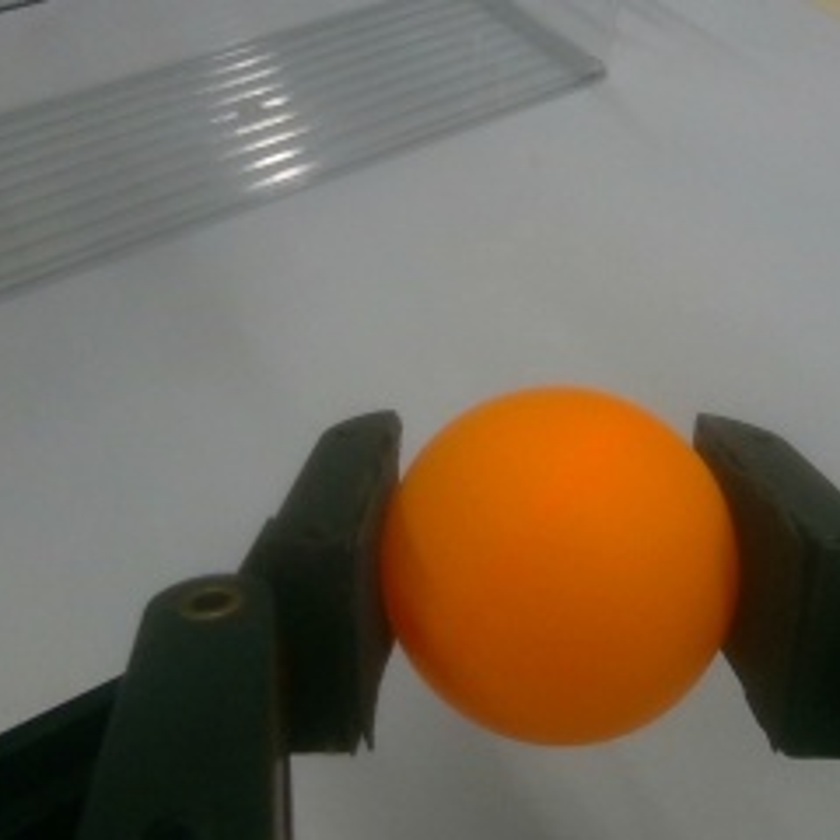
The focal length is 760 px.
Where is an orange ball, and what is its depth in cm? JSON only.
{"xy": [561, 558], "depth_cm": 6.7}
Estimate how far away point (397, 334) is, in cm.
20.7
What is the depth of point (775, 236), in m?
0.23
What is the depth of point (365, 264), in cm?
22.4
